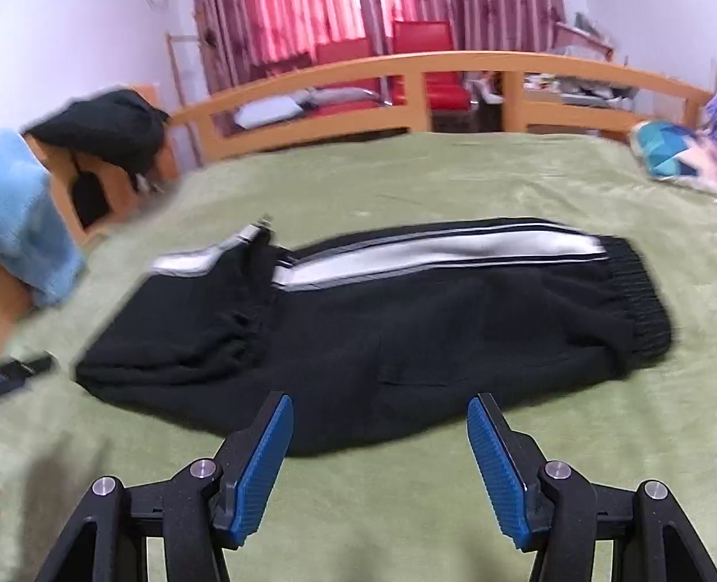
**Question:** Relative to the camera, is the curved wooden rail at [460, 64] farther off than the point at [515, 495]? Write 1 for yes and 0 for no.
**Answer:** 1

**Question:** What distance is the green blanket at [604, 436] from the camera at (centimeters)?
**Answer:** 21.2 cm.

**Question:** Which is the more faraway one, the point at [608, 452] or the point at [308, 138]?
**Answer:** The point at [308, 138].

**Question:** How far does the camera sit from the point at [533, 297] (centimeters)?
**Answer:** 30.6 cm.

